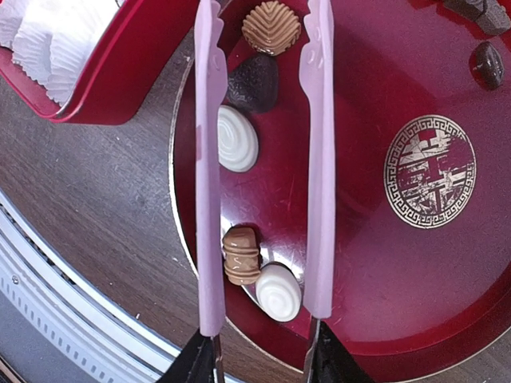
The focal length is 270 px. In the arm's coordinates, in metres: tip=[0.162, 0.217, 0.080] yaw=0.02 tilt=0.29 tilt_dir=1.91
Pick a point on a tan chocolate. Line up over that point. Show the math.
Tan chocolate: pixel (240, 242)
Going straight down, the gripper lands at: (273, 266)
Error right in the picture ≈ -0.018 m
Error up in the picture ≈ 0.017 m
Picture right, in the arm's axes = (cos(yaw), sin(yaw)) = (cos(0.02), sin(0.02)) = (1.000, 0.020)
Picture up, in the arm's axes = (-sin(yaw), cos(yaw)) = (-0.020, 1.000)
Move = error right × picture right + error up × picture up = -0.018 × (1.000, 0.020) + 0.017 × (-0.020, 1.000) = (-0.018, 0.017) m
Goal = tip + move = (0.162, 0.217) + (-0.018, 0.017) = (0.144, 0.234) m
Distance to move = √((-0.018)² + 0.017²) = 0.025 m
Lined up before the move (within 0.02 m)? 0.025 ≥ 0.02, so no
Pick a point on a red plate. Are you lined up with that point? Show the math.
Red plate: pixel (423, 291)
Going straight down, the gripper lands at: (273, 266)
Error right in the picture ≈ 0.105 m
Error up in the picture ≈ -0.029 m
Picture right, in the arm's axes = (cos(yaw), sin(yaw)) = (cos(0.02), sin(0.02)) = (1.000, 0.020)
Picture up, in the arm's axes = (-sin(yaw), cos(yaw)) = (-0.020, 1.000)
Move = error right × picture right + error up × picture up = 0.105 × (1.000, 0.020) + (-0.029) × (-0.020, 1.000) = (0.106, -0.027) m
Goal = tip + move = (0.162, 0.217) + (0.106, -0.027) = (0.268, 0.190) m
Distance to move = √(0.106² + (-0.027)²) = 0.109 m
Lined up (within 0.02 m)? 0.109 ≥ 0.02, so no
